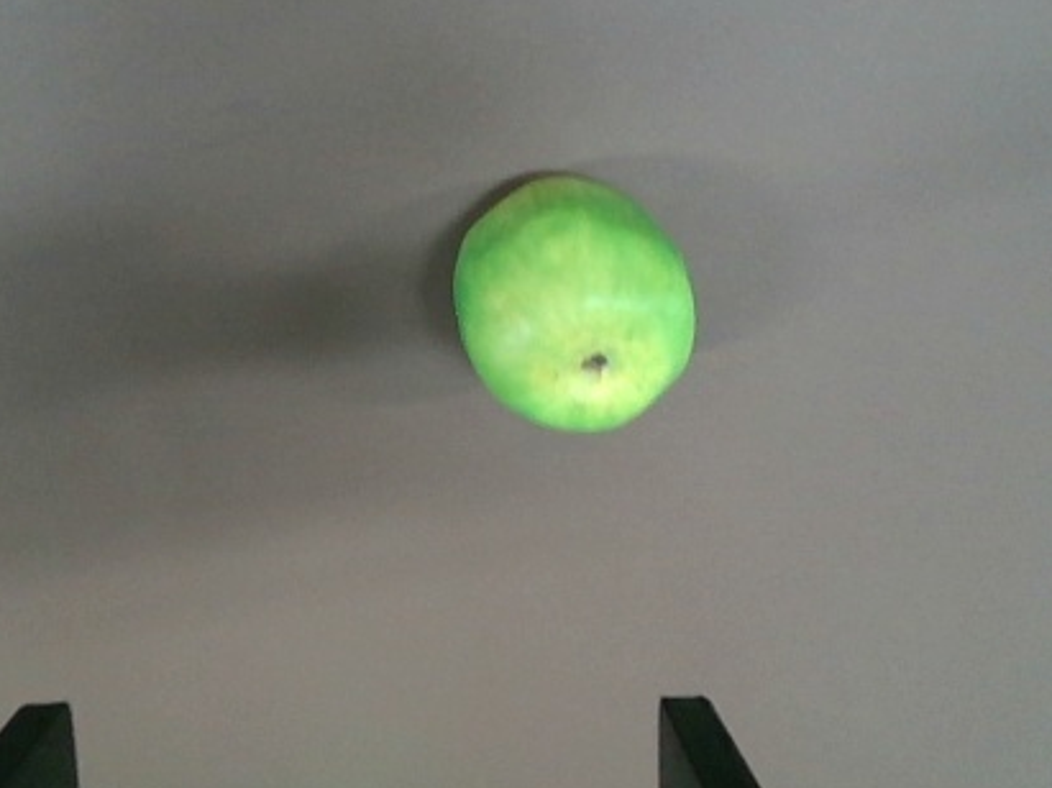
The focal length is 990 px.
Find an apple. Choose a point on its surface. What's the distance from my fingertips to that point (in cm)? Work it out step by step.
Where the fingertips would meet: pixel (368, 717), depth ≈ 16.4 cm
Apple: pixel (574, 303), depth ≈ 30.1 cm
Ahead = object depth - fingertip depth = 30.1 - 16.4 = 13.7 cm
Right of the fingertips ≈ 5.4 cm
Down from the fingertips ≈ -7.6 cm
Straight-line distance = √(ahead² + right² + down²) = √(13.7² + 5.4² + (-7.6)²) = 16.6 cm
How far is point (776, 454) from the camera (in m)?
0.408
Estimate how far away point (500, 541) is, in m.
0.425
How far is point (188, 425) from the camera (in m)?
0.393
